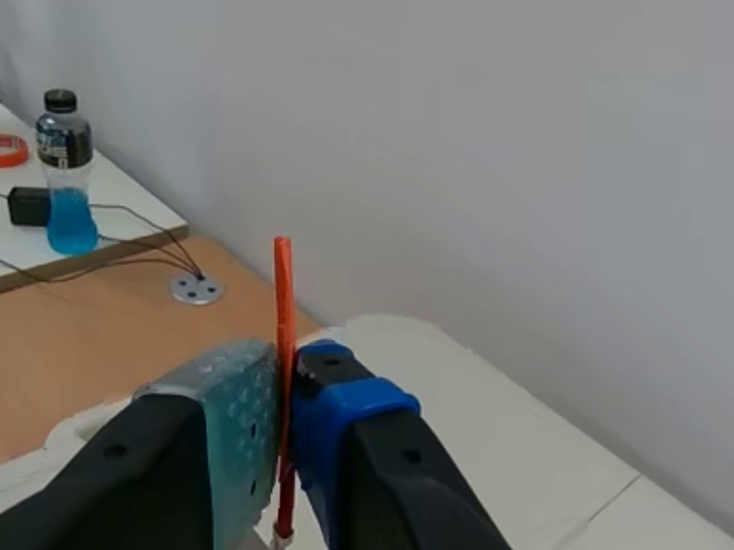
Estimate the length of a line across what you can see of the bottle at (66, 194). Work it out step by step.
Physical size ≈ 22.7 cm
Opposite edges: (61, 89), (70, 253)
Size in pixels = √((70 − 61)² + (253 − 89)²) = 164 px
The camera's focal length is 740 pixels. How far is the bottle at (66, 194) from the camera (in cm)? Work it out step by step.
Distance from the camera = focal length × physical size ÷ size in pixels = 740 × 22.7 ÷ 164 = 102.4 cm
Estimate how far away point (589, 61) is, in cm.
62.7
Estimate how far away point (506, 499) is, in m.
0.539
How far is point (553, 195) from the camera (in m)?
0.699
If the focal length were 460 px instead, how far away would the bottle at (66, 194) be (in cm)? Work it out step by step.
Distance from the camera = focal length × physical size ÷ size in pixels = 460 × 22.7 ÷ 164 = 63.7 cm
